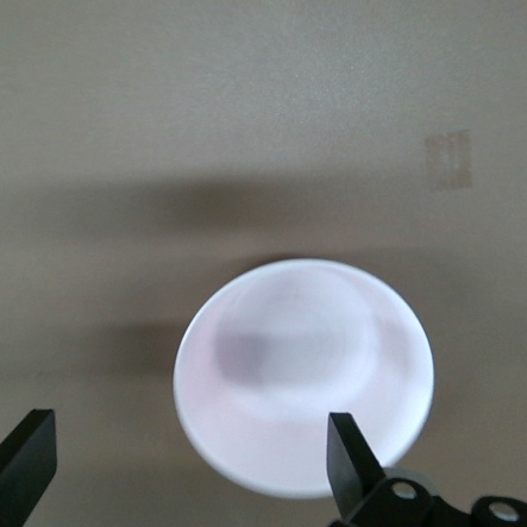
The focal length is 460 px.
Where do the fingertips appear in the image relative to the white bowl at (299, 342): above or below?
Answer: Below
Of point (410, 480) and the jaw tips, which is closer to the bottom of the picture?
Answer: Point (410, 480)
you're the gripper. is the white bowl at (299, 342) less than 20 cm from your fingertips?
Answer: Yep
